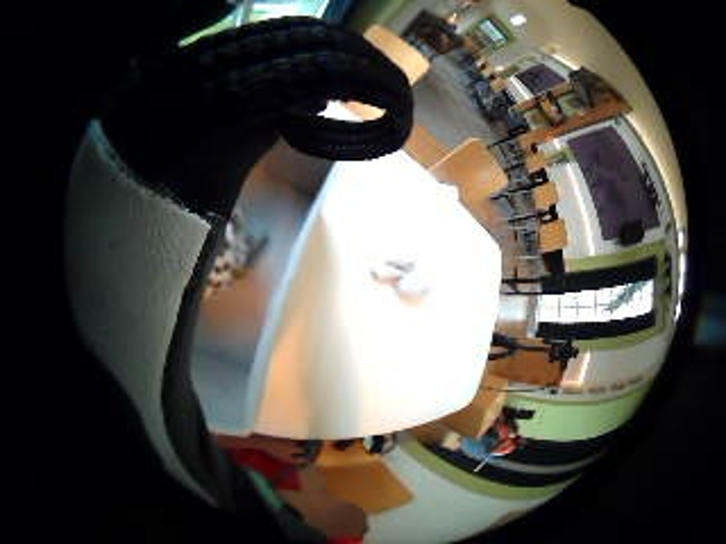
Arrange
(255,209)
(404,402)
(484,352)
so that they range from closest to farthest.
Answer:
(255,209), (404,402), (484,352)

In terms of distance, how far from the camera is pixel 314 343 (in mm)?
294

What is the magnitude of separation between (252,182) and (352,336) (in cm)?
34.8

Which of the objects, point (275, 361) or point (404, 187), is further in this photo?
point (404, 187)

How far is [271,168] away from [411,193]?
0.361 meters

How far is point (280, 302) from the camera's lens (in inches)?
5.08

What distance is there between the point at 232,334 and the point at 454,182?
109.1 cm

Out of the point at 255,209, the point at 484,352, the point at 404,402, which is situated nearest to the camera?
the point at 255,209

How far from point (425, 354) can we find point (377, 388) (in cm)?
15.2

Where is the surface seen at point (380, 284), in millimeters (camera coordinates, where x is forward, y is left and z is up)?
(370, -25, -50)

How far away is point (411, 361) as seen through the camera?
14.85 inches

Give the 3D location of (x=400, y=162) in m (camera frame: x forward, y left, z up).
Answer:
(0.460, -0.095, 0.298)

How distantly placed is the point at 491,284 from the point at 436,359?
1.282 ft

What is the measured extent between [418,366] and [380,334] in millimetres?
154

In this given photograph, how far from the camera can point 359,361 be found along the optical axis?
322 millimetres

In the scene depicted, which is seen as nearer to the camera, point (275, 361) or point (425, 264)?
point (275, 361)

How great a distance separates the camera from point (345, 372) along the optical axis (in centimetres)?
30.6

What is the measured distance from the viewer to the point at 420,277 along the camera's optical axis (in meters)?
0.369

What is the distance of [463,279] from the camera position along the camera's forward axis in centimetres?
50.5

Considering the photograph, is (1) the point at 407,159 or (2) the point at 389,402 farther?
(1) the point at 407,159

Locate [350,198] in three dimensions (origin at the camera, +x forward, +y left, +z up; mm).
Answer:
(373, 41, 144)

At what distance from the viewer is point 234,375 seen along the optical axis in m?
0.193

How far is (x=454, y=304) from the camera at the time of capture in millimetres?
471
